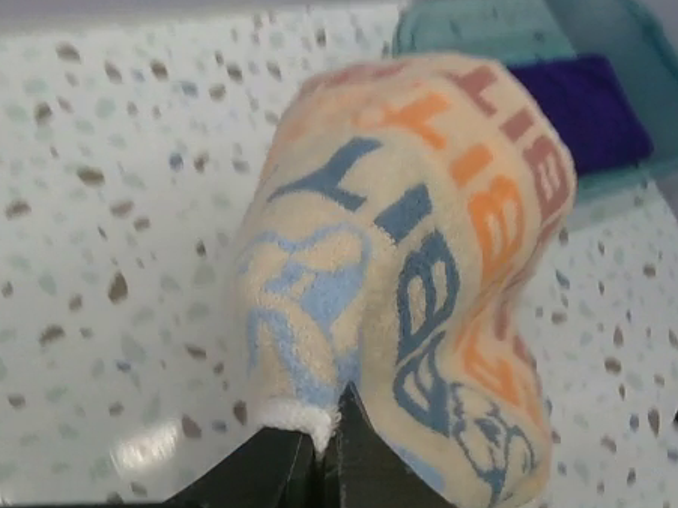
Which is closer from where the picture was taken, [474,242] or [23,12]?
[474,242]

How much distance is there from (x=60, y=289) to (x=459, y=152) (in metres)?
0.352

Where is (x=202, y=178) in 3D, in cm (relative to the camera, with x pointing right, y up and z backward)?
(-12.0, 6.6, -52.7)

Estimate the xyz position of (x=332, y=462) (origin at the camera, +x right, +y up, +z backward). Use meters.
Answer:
(-0.001, -0.033, -0.090)

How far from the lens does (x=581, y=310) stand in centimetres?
59.2

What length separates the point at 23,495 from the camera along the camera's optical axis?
386 millimetres

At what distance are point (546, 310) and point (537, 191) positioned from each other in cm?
36.5

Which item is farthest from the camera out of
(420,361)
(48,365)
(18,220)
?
(18,220)

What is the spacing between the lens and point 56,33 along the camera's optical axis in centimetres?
54.6

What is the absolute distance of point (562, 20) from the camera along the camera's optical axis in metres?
0.775

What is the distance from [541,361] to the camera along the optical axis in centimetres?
55.1

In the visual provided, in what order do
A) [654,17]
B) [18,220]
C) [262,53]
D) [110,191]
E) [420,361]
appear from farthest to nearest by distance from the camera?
[654,17] → [262,53] → [110,191] → [18,220] → [420,361]

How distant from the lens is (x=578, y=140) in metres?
0.671

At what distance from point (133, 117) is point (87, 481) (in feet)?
1.008

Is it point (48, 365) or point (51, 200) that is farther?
point (51, 200)

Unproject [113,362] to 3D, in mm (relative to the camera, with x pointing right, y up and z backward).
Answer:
(-169, -82, -439)

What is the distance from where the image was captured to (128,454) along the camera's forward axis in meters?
0.415

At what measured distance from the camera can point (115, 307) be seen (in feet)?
1.500

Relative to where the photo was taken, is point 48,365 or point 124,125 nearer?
point 48,365

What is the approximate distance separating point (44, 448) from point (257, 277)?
34.3 centimetres

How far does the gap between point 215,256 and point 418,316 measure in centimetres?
34.6

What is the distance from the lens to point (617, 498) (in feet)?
1.689

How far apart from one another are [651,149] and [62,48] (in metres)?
0.632
